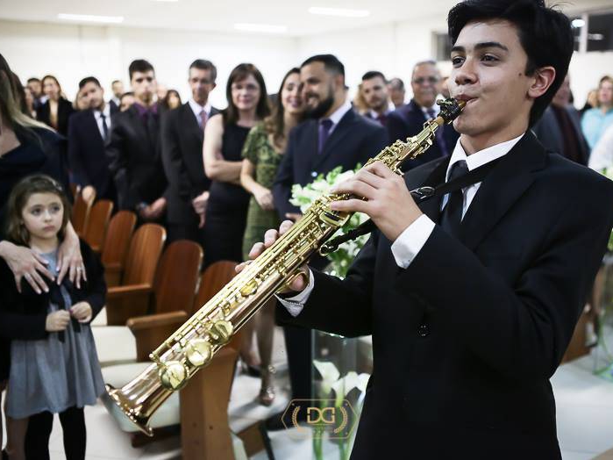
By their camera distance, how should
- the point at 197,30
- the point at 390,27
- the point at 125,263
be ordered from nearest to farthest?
1. the point at 125,263
2. the point at 197,30
3. the point at 390,27

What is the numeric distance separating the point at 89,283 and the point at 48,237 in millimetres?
237

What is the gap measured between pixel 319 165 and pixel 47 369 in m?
1.67

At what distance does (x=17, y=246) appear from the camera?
2187mm

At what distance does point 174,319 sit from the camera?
2643 mm

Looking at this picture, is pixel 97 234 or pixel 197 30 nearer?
pixel 97 234

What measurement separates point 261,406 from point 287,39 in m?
12.2

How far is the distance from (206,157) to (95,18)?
115 cm

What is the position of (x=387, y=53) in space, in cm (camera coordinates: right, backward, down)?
(195, -1401, -424)

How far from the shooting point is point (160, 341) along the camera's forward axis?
8.82 ft

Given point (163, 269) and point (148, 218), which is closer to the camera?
point (163, 269)

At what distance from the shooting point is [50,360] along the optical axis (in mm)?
2194

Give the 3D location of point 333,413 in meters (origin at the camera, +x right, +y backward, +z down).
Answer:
(0.10, -2.13, 0.67)

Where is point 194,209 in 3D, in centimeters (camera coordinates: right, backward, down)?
(-86, -446, -16)

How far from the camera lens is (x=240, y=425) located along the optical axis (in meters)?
3.05

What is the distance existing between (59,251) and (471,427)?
1734 millimetres

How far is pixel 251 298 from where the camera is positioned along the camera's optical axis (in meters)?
1.16

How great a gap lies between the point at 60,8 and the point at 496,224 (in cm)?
299

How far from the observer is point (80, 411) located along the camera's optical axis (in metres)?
2.27

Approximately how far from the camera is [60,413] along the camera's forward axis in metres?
2.26

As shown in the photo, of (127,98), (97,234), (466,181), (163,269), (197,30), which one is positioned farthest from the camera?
(197,30)

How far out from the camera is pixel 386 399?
1257 millimetres

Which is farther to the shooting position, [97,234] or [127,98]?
[127,98]
